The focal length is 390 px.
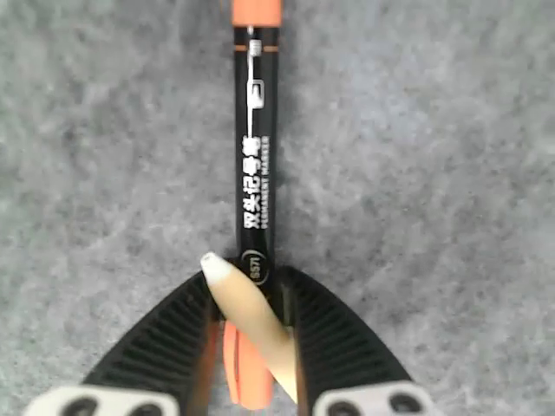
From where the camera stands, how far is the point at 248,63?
0.297 ft

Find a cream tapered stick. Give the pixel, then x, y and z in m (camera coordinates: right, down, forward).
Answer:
[248,317], at (-0.010, 0.029, 0.106)

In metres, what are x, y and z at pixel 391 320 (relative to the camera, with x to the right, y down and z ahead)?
(0.034, 0.036, 0.124)

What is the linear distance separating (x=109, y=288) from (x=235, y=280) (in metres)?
0.043

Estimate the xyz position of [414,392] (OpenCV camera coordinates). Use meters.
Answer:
(0.025, 0.036, 0.076)

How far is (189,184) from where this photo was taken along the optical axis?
0.350 feet

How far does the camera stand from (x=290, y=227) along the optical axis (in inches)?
4.41

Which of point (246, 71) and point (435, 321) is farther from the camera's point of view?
point (435, 321)

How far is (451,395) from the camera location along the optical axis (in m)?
0.136

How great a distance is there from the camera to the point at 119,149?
10.3cm

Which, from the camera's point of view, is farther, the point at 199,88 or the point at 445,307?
the point at 445,307

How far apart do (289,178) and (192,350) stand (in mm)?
50

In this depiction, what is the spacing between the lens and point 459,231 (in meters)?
0.113

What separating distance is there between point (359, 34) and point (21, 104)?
0.086 metres

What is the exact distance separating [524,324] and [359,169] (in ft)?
0.251

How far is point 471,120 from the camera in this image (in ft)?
0.333

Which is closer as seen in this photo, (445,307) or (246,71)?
(246,71)

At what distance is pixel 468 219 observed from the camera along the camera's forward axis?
0.367 feet
